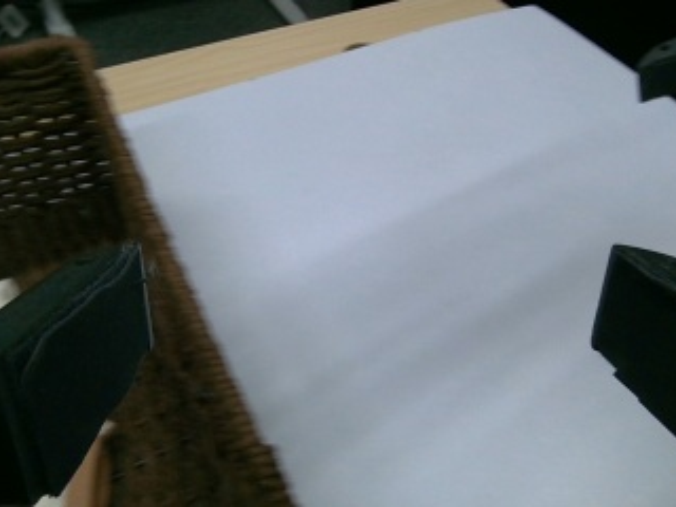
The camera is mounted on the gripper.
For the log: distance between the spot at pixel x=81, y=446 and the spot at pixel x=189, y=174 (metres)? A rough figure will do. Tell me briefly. Between the spot at pixel x=81, y=446 and the spot at pixel x=189, y=174, the distance is 0.31 metres.
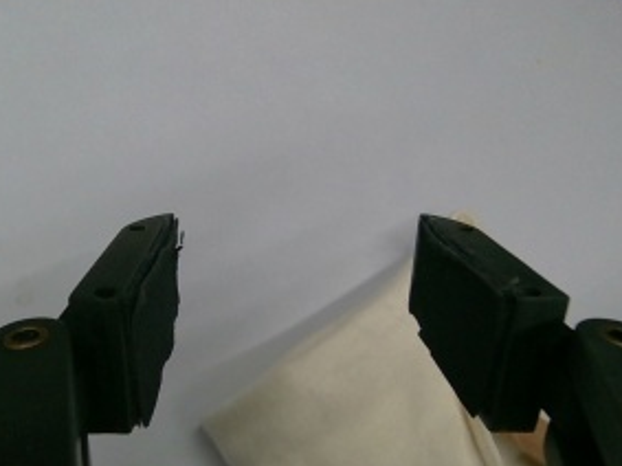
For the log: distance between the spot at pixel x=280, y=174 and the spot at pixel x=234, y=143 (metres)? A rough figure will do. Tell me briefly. Between the spot at pixel x=280, y=174 and the spot at pixel x=234, y=143, the distance is 0.02 metres.
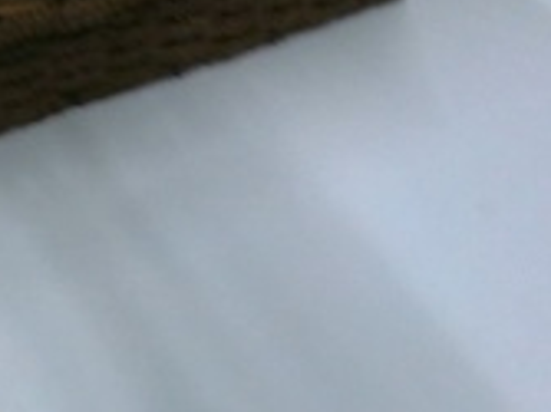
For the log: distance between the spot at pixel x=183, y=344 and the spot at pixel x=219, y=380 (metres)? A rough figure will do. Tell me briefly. Between the spot at pixel x=183, y=344 and the spot at pixel x=219, y=380, the distance is 0.02 metres.
